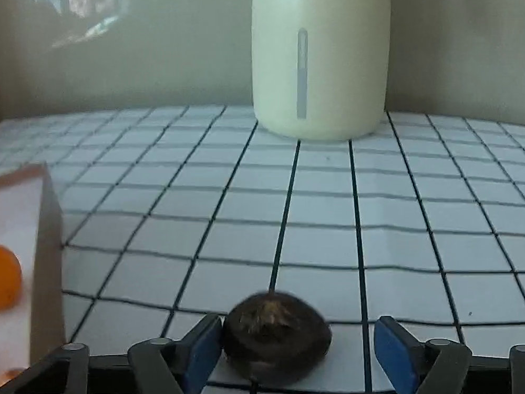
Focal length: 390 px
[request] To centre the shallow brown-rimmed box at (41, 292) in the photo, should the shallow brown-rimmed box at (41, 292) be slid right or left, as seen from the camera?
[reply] Right
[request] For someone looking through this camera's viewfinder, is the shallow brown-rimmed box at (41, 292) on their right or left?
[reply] Left
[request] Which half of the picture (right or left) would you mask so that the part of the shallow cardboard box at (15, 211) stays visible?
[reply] Right
